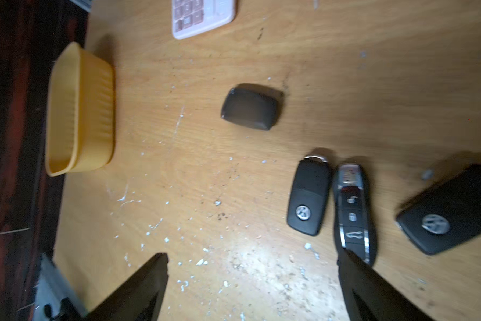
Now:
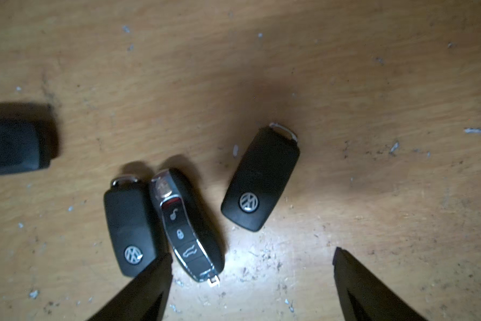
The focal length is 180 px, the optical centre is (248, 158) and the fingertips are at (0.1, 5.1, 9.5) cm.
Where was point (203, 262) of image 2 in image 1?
[361, 250]
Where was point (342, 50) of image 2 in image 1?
out of view
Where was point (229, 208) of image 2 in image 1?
[408, 219]
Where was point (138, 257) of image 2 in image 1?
[306, 216]
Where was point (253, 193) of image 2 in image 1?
[446, 219]
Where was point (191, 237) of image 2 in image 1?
[361, 224]
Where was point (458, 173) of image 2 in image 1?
out of view
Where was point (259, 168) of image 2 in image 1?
[464, 200]
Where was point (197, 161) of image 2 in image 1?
[380, 168]
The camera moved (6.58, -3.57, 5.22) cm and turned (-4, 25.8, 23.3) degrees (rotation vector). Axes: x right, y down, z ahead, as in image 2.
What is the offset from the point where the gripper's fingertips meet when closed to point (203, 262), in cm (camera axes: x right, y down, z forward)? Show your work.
In image 1: (361, 250)
Lens distortion: small
Without the rotation = (361, 250) rotated by (4, -25.8, -23.3) degrees = (287, 193)
Disparity in x = 287 - 203 = 84 px
Pixels from centre = 287 - 248 = 39 px
Depth = (focal length * move right - pixels from centre * move ahead) / disparity = (180 * 6.58 - 39 * 5.22) / 84 = (1184.4 - 203.58) / 84 = 980.82 / 84 = 11.7 cm
Right of the camera ~ -2.9 cm
Down from the camera ~ 6.3 cm
Offset = (right, down, depth) - fingertips = (-2.9, 6.3, 11.7) - (0.1, 5.1, 9.5) = (-3.0, 1.2, 2.2) cm
Between the fingers? no
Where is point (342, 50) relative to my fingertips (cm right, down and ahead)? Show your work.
In image 1: out of view, so can't triangulate
Estimated depth ~ 11.9 cm
Right of the camera ~ 6.2 cm
Down from the camera ~ -6.6 cm
Offset = (right, down, depth) - fingertips = (6.2, -6.6, 11.9) - (0.1, 5.1, 9.5) = (6.1, -11.7, 2.4) cm
Between the fingers? no
